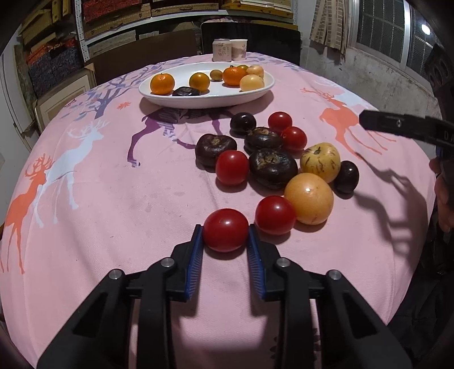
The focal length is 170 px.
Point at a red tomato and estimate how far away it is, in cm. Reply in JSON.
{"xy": [226, 227], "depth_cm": 10.6}
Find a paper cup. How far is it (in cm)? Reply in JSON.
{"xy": [238, 45], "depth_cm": 46.4}
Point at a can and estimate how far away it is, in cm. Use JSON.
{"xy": [221, 45], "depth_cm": 43.8}
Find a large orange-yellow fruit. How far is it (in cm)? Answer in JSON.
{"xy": [311, 196], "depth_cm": 11.8}
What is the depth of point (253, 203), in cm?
14.6
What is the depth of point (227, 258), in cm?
11.6
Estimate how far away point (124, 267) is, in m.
0.11
